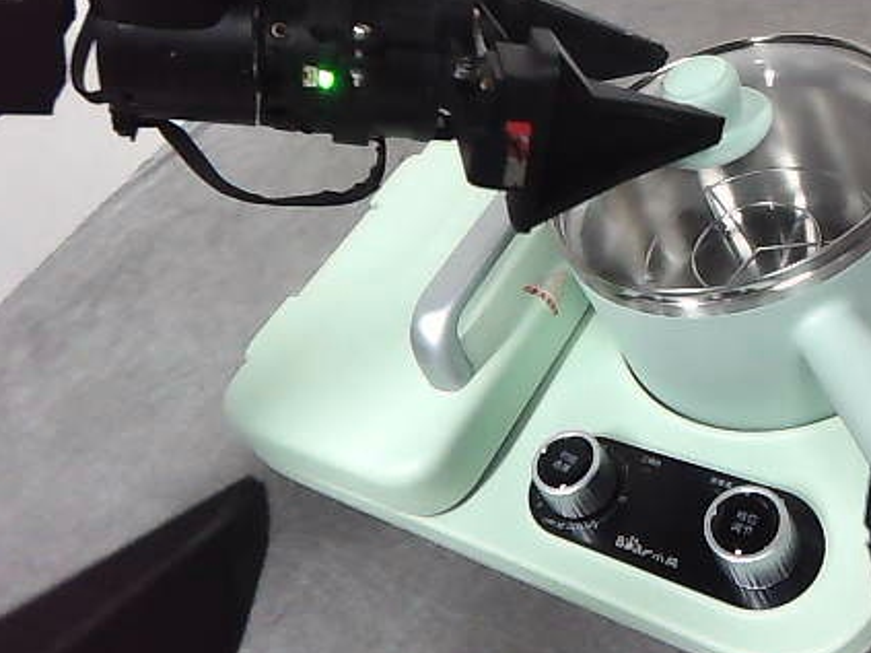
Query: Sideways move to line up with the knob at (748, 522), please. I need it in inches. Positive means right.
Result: +2.7
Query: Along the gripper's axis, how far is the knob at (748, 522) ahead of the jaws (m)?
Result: 0.192
